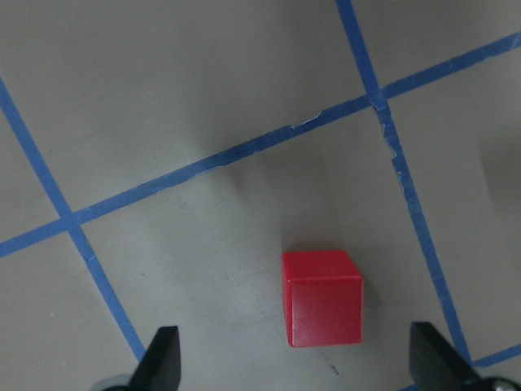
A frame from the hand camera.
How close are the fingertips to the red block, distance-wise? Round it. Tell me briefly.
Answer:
The fingertips are 0.06m from the red block.
